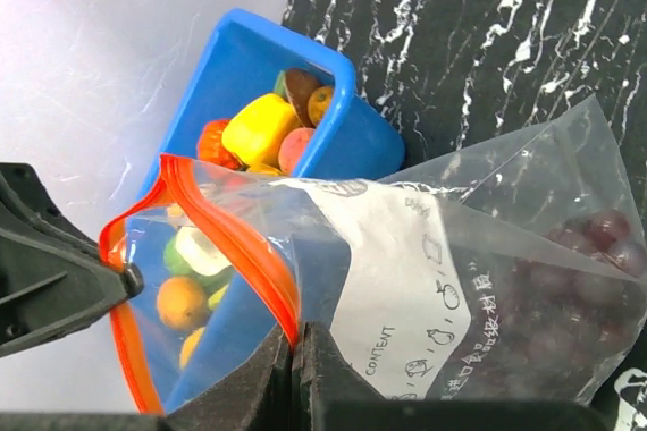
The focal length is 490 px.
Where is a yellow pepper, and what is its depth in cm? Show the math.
Pixel: (263, 123)
Edge pixels: (242, 159), (285, 101)
Size in pixels = sqrt((285 - 242)^2 + (159 - 101)^2) = 72 px
Physical size: about 7.9 cm
Distance from the camera = focal length * physical size / size in pixels = 490 * 7.9 / 72 = 53.8 cm
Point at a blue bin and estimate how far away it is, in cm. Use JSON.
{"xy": [353, 151], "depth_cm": 42.9}
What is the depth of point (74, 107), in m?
0.621
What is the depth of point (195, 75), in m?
0.602
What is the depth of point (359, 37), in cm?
58.7
